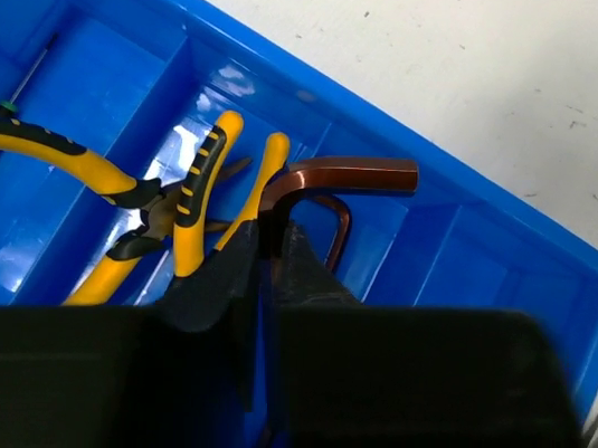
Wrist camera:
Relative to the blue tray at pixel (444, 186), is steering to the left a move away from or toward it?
away from

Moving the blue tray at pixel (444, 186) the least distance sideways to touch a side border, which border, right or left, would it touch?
right

